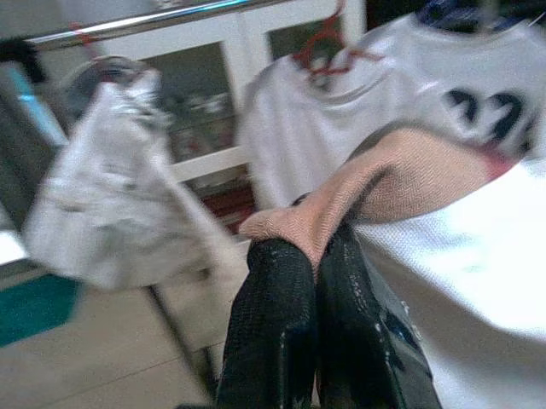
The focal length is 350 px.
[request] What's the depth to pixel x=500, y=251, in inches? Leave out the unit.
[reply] 4.1
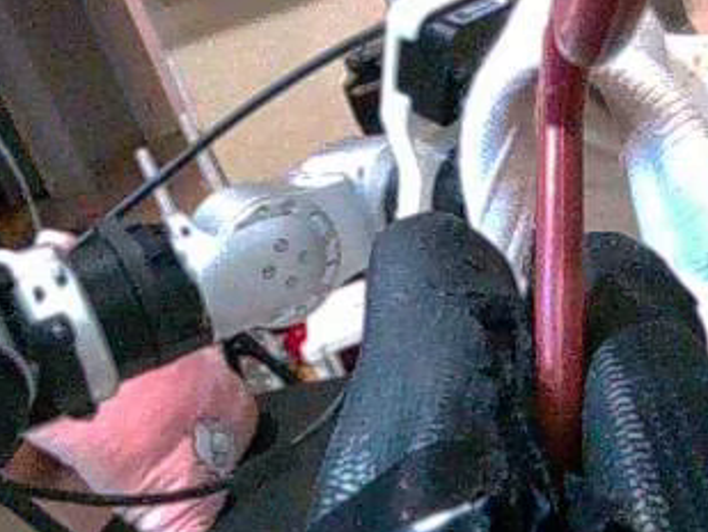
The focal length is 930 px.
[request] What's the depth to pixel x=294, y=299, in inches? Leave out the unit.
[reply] 15.2
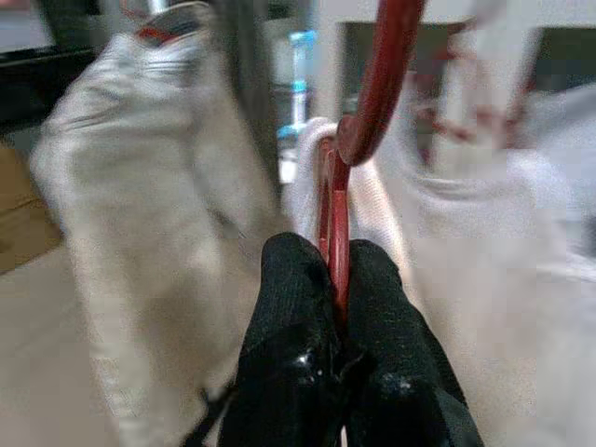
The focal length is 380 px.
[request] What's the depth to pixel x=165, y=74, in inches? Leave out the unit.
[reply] 16.5
